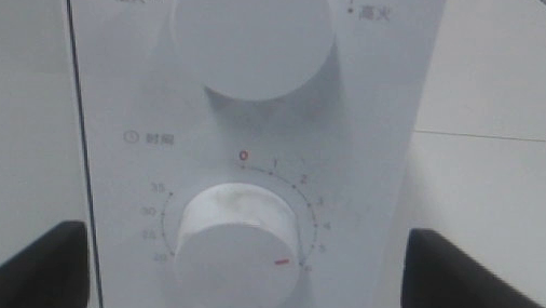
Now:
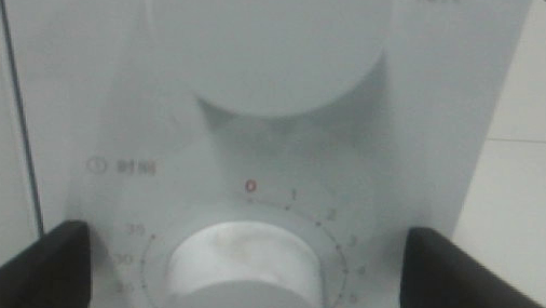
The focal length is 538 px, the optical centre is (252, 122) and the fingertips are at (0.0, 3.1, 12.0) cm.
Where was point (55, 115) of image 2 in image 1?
[103, 99]
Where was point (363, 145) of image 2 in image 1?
[324, 125]
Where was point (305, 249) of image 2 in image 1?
[284, 205]
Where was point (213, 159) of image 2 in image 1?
[215, 134]
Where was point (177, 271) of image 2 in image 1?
[188, 219]
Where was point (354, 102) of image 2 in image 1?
[317, 93]
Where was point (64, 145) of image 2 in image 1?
[108, 122]
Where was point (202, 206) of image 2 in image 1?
[207, 170]
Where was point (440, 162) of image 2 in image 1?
[383, 139]
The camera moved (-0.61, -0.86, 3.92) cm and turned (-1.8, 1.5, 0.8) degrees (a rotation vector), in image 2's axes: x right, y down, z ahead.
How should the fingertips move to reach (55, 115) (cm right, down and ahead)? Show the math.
In image 1: (103, 99)
Lens distortion: small
Without the rotation = (103, 99) rotated by (1.8, -1.5, -0.8) degrees = (87, 84)
Shift in x = 87 - 55 = 32 px
Pixels from centre = 87 - 252 = -165 px
Depth = (focal length · move right - pixels from centre · move ahead) / shift = (538 · (-0.61) - (-165) · 3.92) / 32 = (-328.18 - (-646.8)) / 32 = 318.62 / 32 = 10.0 cm
Right of the camera = (x - centre x) · depth / focal length = (55 - 252) · 10.0 / 538 = -3.7 cm
Down from the camera = (y - centre y) · depth / focal length = (115 - 122) · 10.0 / 538 = -0.1 cm
From the fingertips = (right, down, depth) - fingertips = (-3.7, -0.1, 10.0) - (0.0, 3.1, 12.0) = (-3.7, -3.2, -2.0) cm
Would the fingertips close on that exact spot? no
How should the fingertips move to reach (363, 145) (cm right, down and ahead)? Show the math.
In image 1: (324, 125)
Lens distortion: small
Without the rotation = (324, 125) rotated by (1.8, -1.5, -0.8) degrees = (310, 107)
Shift in x = 310 - 363 = -53 px
Pixels from centre = 310 - 252 = 58 px
Depth = (focal length · move right - pixels from centre · move ahead) / shift = (538 · (-0.61) - 58 · 3.92) / (-53) = (-328.18 - 227.36) / (-53) = -555.54 / (-53) = 10.5 cm
Right of the camera = (x - centre x) · depth / focal length = (363 - 252) · 10.5 / 538 = 2.2 cm
Down from the camera = (y - centre y) · depth / focal length = (145 - 122) · 10.5 / 538 = 0.4 cm
From the fingertips = (right, down, depth) - fingertips = (2.2, 0.4, 10.5) - (0.0, 3.1, 12.0) = (2.2, -2.7, -1.5) cm
Would the fingertips close on that exact spot? no
